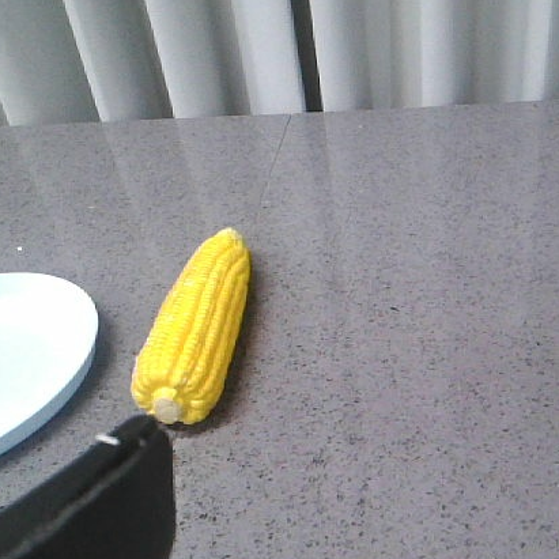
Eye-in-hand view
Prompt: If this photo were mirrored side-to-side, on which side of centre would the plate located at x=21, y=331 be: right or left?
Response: right

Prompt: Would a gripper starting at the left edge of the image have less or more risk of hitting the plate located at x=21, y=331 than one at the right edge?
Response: more

